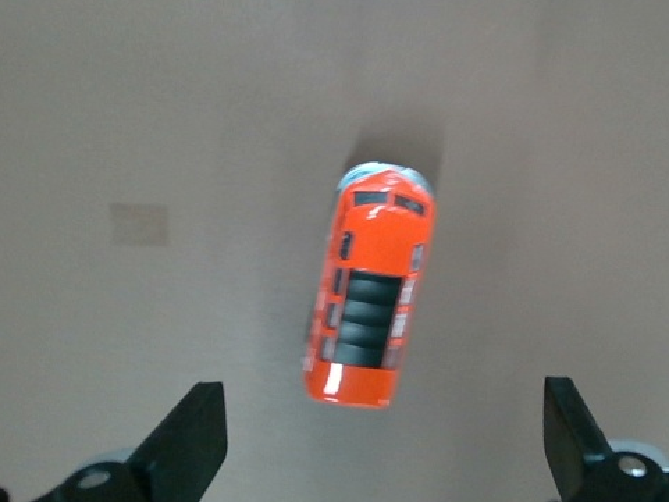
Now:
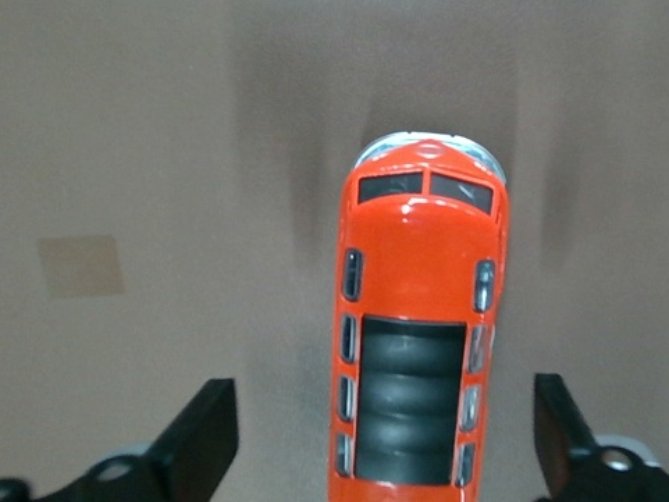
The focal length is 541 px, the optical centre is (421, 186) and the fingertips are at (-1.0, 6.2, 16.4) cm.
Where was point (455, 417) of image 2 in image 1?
[390, 329]
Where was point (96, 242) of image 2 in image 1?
[154, 209]
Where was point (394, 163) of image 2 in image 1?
[372, 184]
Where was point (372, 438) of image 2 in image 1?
[344, 338]
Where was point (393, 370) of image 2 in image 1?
[361, 299]
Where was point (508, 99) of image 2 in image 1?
[439, 147]
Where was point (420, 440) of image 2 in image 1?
[370, 340]
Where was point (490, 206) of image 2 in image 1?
[425, 213]
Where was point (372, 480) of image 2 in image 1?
[341, 363]
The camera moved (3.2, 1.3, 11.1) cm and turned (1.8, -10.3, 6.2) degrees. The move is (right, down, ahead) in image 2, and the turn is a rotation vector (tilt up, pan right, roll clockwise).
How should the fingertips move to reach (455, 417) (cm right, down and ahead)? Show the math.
Same point in image 1: (390, 329)
Lens distortion: small
Without the rotation = (390, 329) rotated by (-1.8, 10.3, -6.2) degrees = (505, 346)
Disparity in y = 346 - 417 = -71 px
Pixels from centre = 346 - 186 = 160 px
Depth = (focal length * move down - pixels from centre * move ahead) / disparity = (541 * 1.3 - 160 * 11.1) / (-71) = (703.3 - 1776) / (-71) = -1072.7 / (-71) = 15.1 cm
Right of the camera = (x - centre x) * depth / focal length = (455 - 421) * 15.1 / 541 = 0.9 cm
Down from the camera = (y - centre y) * depth / focal length = (417 - 186) * 15.1 / 541 = 6.4 cm
From the fingertips = (right, down, depth) - fingertips = (0.9, 6.4, 15.1) - (-1.0, 6.2, 16.4) = (1.9, 0.2, -1.3) cm
Is that point where the fingertips would close? yes
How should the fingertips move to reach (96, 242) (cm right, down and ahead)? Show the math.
Same point in image 1: (154, 209)
Lens distortion: small
Without the rotation = (154, 209) rotated by (-1.8, 10.3, -6.2) degrees = (270, 246)
Disparity in x = 270 - 96 = 174 px
Pixels from centre = 270 - 421 = -151 px
Depth = (focal length * move right - pixels from centre * move ahead) / disparity = (541 * 3.2 - (-151) * 11.1) / 174 = (1731.2 - (-1676.1)) / 174 = 3407.3 / 174 = 19.6 cm
Right of the camera = (x - centre x) * depth / focal length = (96 - 421) * 19.6 / 541 = -11.8 cm
Down from the camera = (y - centre y) * depth / focal length = (242 - 186) * 19.6 / 541 = 2.0 cm
From the fingertips = (right, down, depth) - fingertips = (-11.8, 2.0, 19.6) - (-1.0, 6.2, 16.4) = (-10.8, -4.2, 3.2) cm
Is that point where the fingertips would close? no
